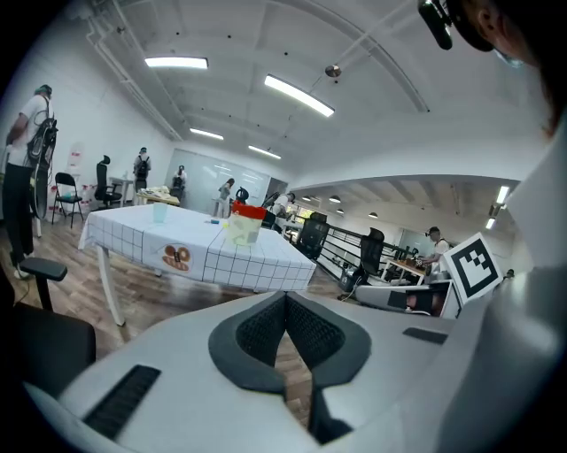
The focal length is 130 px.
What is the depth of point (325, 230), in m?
2.33
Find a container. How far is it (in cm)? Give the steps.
Position in the image: (246, 218)
Opposite edges: (230, 221), (260, 228)
Apparent size = √((260 - 230)² + (228 - 221)²) = 31 px
True size ≈ 16.4 cm
Distance = focal length · true size / apparent size = 130 · 16.4 / 31 = 68.8 cm
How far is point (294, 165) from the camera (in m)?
5.94
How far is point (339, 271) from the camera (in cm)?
259.2
